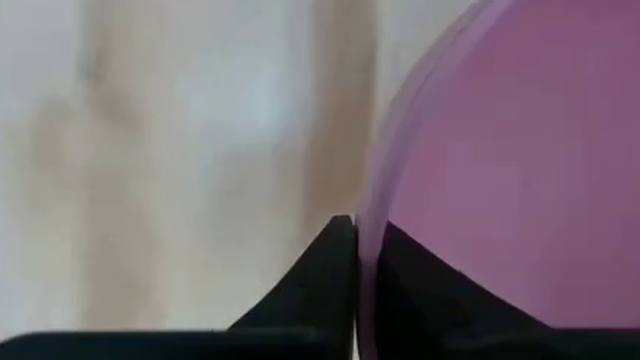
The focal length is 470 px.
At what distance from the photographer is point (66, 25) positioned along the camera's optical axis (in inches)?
8.40

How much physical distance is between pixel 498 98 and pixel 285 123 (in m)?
0.120

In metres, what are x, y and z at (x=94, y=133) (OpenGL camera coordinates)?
(-0.107, 0.022, -0.220)

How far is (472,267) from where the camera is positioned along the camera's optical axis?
0.124 metres

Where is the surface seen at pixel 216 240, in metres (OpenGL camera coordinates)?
(-0.049, -0.028, -0.225)

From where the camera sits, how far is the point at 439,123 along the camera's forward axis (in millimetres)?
109

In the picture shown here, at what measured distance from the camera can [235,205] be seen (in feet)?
0.729

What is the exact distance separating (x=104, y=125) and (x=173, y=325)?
0.332ft

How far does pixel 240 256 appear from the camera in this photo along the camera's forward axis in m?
0.225

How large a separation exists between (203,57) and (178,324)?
12.7 cm

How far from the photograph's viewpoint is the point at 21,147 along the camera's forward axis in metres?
0.221

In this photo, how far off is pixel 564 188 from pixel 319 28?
0.422 ft

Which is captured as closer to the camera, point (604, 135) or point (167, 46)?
point (604, 135)

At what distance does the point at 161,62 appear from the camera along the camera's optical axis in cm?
21.5

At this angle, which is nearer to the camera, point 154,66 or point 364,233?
point 364,233

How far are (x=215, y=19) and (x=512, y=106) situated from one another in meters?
0.146

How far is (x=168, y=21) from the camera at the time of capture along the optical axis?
0.697 ft

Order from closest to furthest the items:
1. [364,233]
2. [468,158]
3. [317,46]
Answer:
[364,233] < [468,158] < [317,46]

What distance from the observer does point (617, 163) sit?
12.6cm

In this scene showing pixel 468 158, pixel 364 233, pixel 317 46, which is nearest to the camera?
pixel 364 233

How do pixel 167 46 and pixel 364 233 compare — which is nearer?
pixel 364 233

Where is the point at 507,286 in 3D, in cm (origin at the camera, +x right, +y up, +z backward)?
(5.0, -2.8, -12.7)
